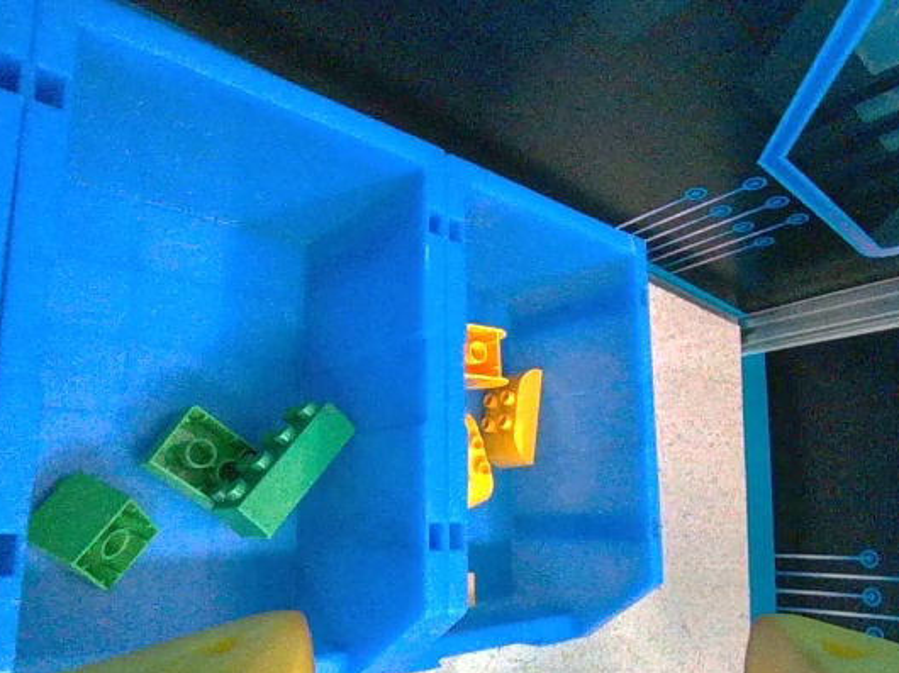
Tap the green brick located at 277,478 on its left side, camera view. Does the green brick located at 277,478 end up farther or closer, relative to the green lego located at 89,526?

Farther

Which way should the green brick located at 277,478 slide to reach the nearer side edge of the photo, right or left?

Left

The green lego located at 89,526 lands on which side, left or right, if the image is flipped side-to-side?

Right

